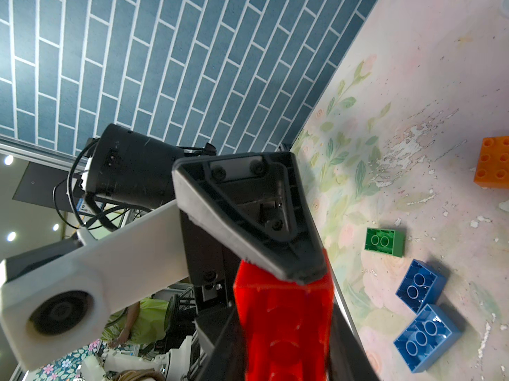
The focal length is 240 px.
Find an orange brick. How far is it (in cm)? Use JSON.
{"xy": [501, 161], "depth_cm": 23.7}
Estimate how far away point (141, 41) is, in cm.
53.2
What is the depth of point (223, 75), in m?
0.608
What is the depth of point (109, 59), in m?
0.539
